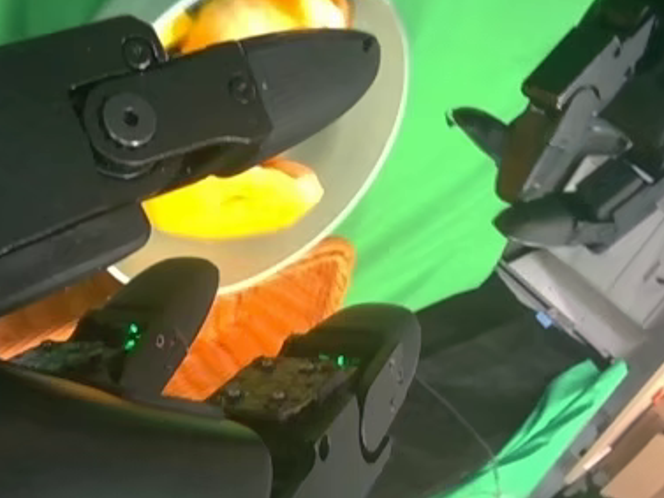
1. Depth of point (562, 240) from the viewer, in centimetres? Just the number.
34.4
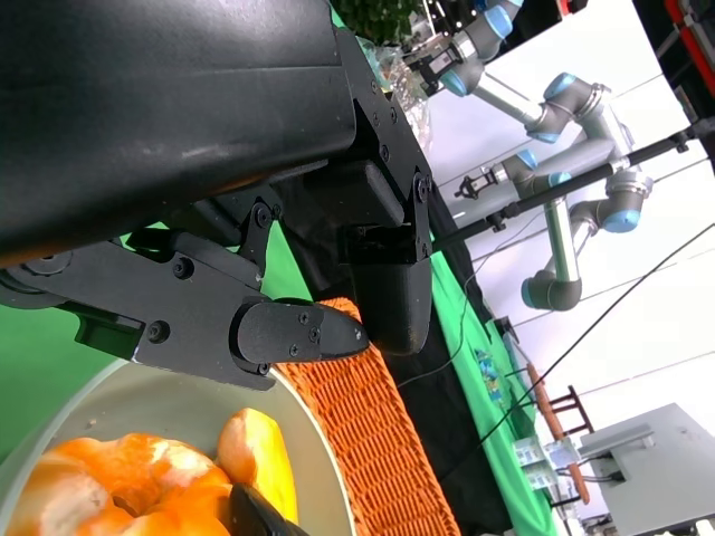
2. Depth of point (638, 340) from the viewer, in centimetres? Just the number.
189.6
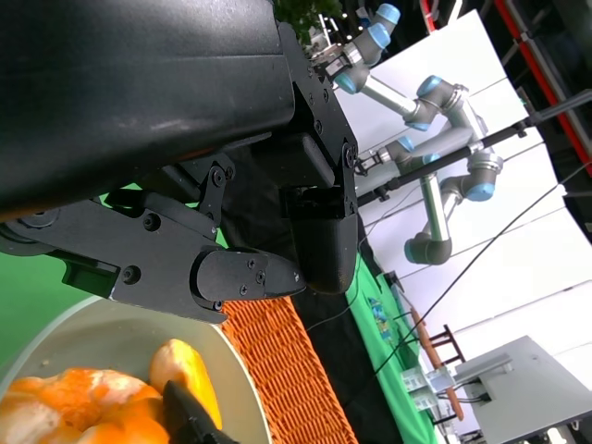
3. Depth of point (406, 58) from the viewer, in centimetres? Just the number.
187.4
